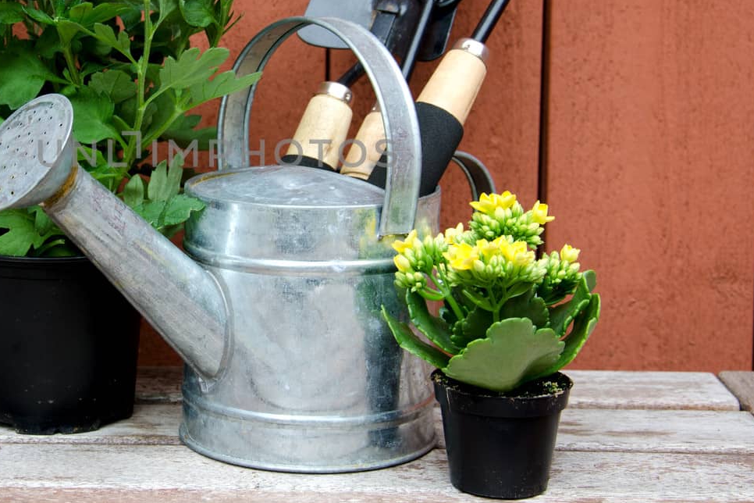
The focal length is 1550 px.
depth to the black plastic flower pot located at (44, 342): 36.5 inches.
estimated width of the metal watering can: 11.8 inches.
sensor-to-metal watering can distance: 35.4 inches.
